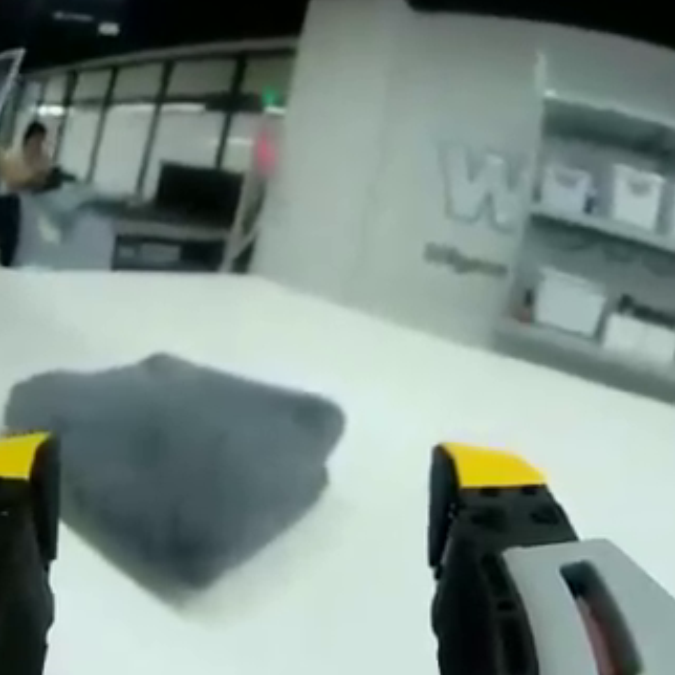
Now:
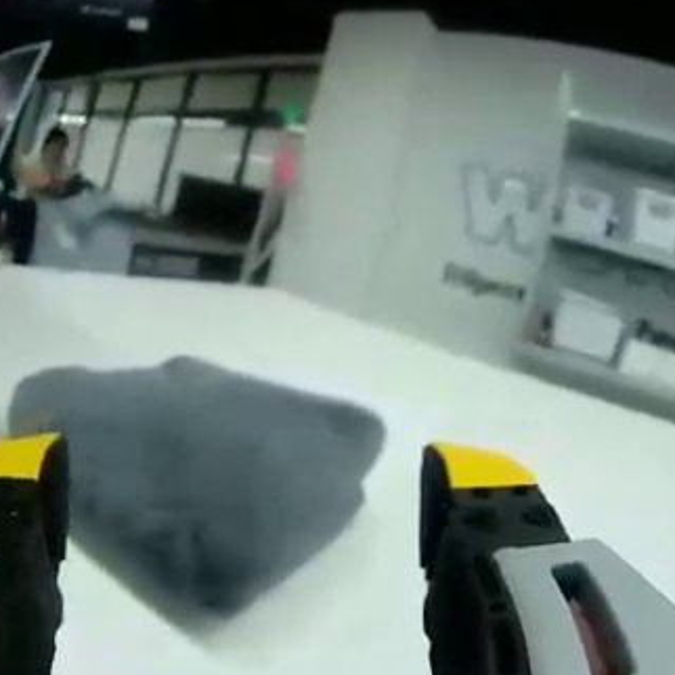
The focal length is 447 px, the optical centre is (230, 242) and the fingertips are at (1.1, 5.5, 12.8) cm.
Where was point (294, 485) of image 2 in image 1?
[258, 471]
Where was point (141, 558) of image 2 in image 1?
[126, 537]
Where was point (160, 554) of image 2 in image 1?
[141, 533]
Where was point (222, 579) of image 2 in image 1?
[194, 554]
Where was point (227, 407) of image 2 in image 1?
[203, 402]
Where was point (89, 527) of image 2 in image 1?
[81, 512]
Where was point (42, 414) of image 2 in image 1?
[34, 415]
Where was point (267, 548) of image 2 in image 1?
[235, 528]
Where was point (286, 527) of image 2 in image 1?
[252, 509]
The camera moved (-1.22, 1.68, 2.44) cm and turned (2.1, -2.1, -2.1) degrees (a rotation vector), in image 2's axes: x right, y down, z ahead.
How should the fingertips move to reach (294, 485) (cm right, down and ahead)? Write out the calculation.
Match in image 1: (258, 471)
Lens distortion: too large to triangulate
Depth ≈ 19.4 cm
Right of the camera ≈ 3.1 cm
Down from the camera ≈ 11.9 cm
Offset = (right, down, depth) - fingertips = (3.1, 11.9, 19.4) - (1.1, 5.5, 12.8) = (2.0, 6.4, 6.6) cm
Between the fingers? no
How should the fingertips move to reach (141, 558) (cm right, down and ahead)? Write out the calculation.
Match in image 1: (126, 537)
Lens distortion: too large to triangulate
Depth ≈ 15.9 cm
Right of the camera ≈ -4.0 cm
Down from the camera ≈ 14.1 cm
Offset = (right, down, depth) - fingertips = (-4.0, 14.1, 15.9) - (1.1, 5.5, 12.8) = (-5.1, 8.6, 3.1) cm
Between the fingers? no
